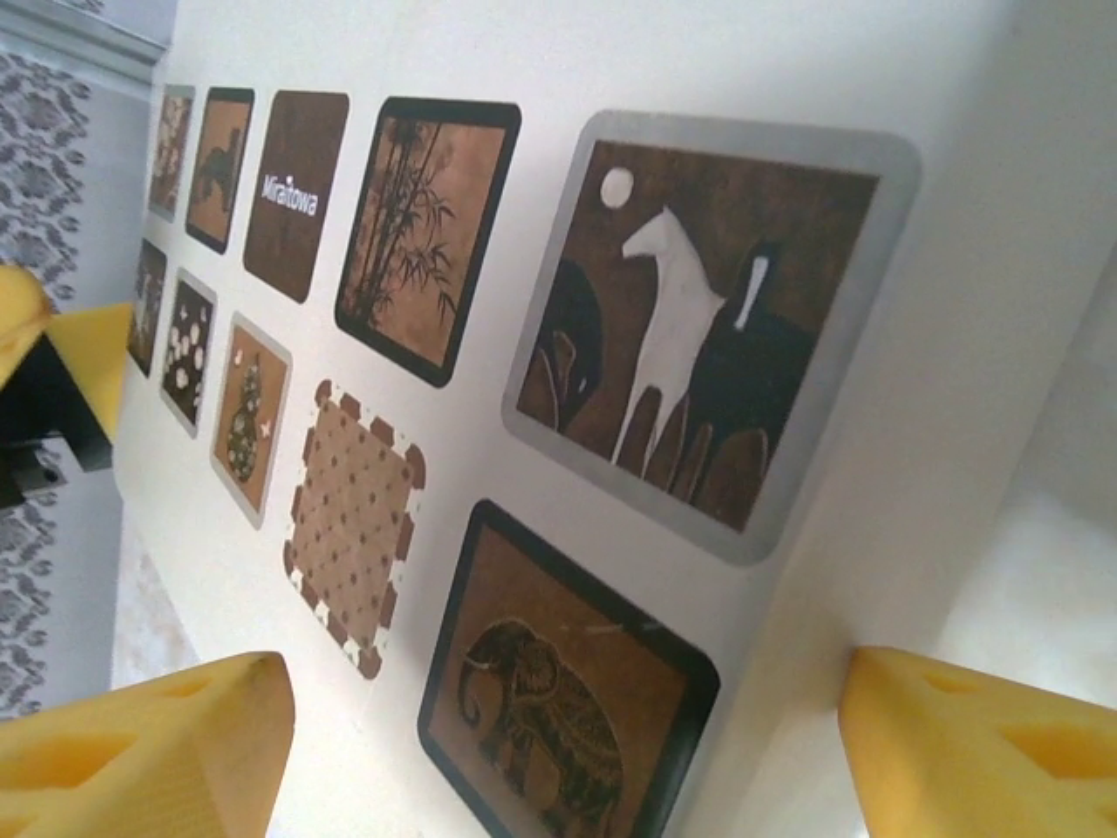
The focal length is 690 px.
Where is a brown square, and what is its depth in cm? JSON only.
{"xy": [308, 121], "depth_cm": 13.2}
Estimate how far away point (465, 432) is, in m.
0.090
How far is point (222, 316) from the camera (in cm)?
16.1
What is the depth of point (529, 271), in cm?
8.3
